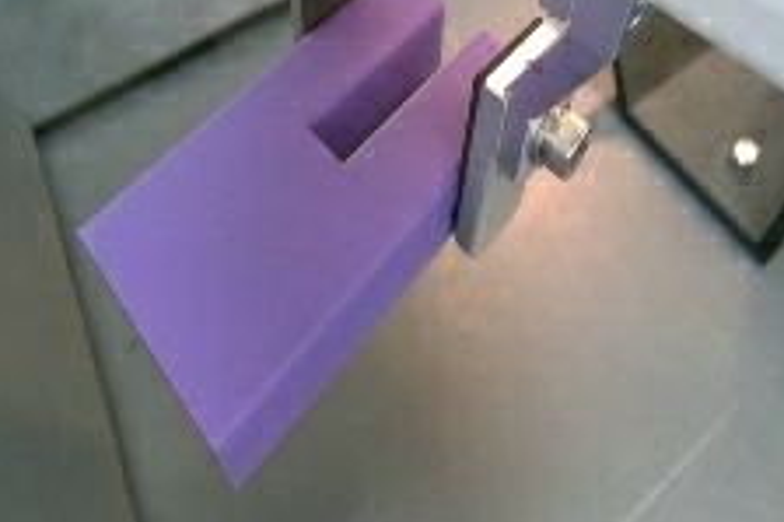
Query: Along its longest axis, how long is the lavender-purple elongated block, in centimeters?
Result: 10.4 centimetres
